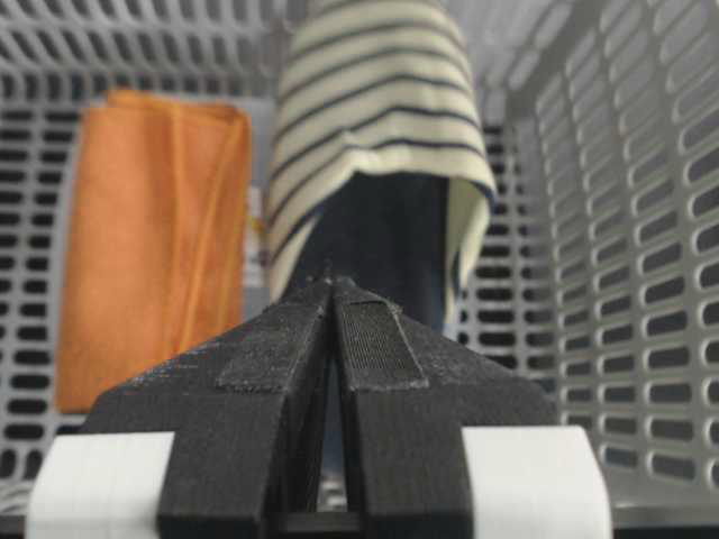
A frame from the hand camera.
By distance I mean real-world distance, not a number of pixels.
- dist the point at 129,362 to the point at 102,376: 14 millimeters.
- farther from viewpoint the point at 60,249 vs the point at 102,376: The point at 60,249.
- the point at 260,231 depth value: 372 millimeters.
- the point at 165,167 range from camera: 360 millimeters.
